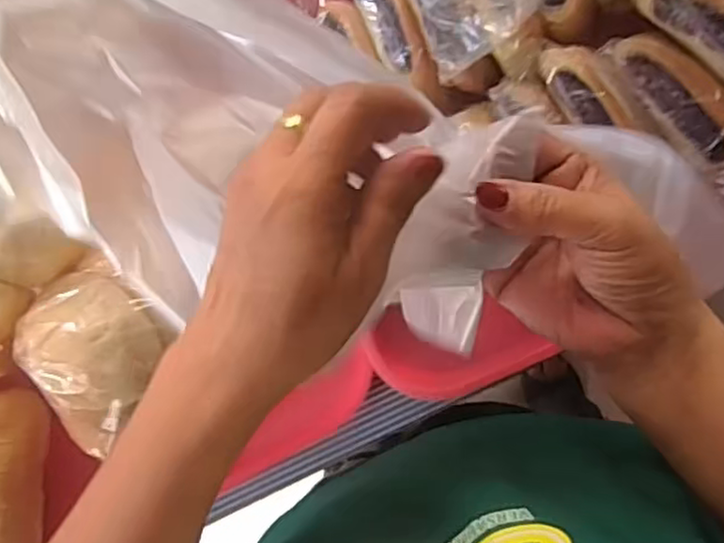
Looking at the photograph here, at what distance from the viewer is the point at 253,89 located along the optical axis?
1.232ft

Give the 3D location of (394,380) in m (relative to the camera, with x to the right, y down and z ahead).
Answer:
(0.024, 0.078, 0.487)

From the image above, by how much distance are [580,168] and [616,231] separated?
49 mm

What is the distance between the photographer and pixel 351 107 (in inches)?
9.79

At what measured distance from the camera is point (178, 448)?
0.852ft

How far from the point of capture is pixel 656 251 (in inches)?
11.19

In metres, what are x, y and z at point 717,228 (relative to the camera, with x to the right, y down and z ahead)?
(0.169, -0.020, 0.319)

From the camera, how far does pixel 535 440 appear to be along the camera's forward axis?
34.5cm

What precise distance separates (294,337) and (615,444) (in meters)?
0.19

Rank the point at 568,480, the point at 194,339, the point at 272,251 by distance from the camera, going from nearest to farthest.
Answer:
the point at 272,251, the point at 194,339, the point at 568,480

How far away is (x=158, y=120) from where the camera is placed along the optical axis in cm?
34.4

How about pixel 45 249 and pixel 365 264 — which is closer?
pixel 365 264

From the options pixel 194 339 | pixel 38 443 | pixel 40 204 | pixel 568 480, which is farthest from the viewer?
pixel 38 443

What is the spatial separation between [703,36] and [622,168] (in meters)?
0.16

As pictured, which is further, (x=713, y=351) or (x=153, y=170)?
(x=153, y=170)

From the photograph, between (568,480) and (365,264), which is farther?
(568,480)

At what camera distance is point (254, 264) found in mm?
245

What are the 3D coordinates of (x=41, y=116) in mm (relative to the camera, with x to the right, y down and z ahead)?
(-159, -77, 337)

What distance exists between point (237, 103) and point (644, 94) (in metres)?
0.25

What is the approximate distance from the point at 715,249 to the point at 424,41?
0.22 meters

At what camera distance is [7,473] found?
479 millimetres

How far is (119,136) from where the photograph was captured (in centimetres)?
34.6

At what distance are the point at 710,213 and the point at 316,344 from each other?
202 mm
